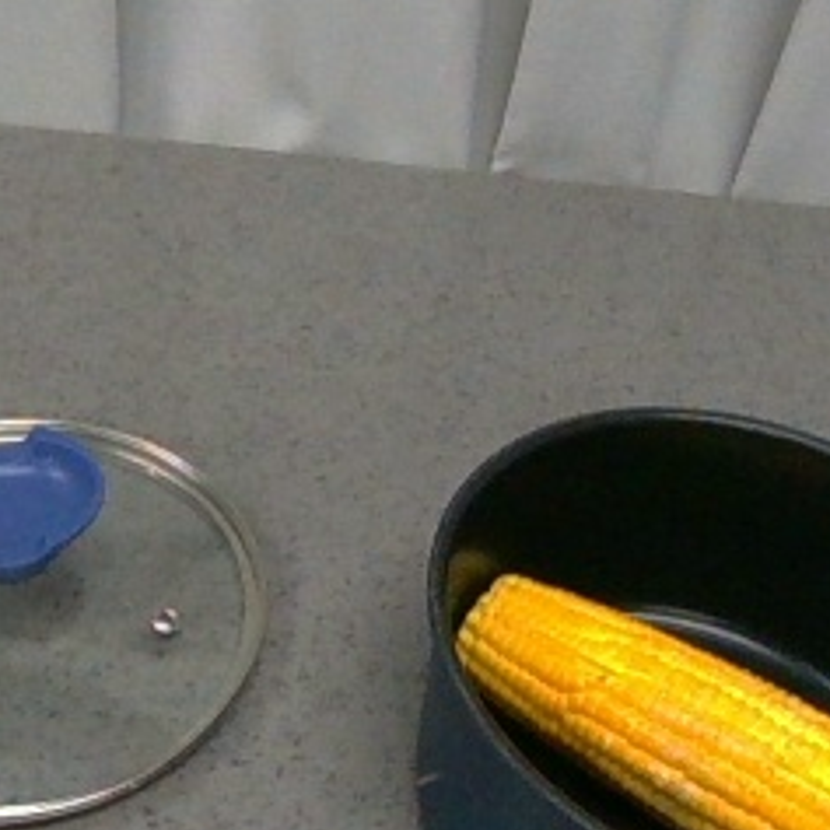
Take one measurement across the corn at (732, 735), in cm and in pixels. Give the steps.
Actual size ~ 4.4 cm
Edges: (681, 828), (762, 681)
Size in pixels = sqrt((762 - 681)**2 + (828 - 681)**2) = 168 px
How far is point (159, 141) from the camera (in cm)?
74.5
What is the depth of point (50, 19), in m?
0.71
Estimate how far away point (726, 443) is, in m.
0.43
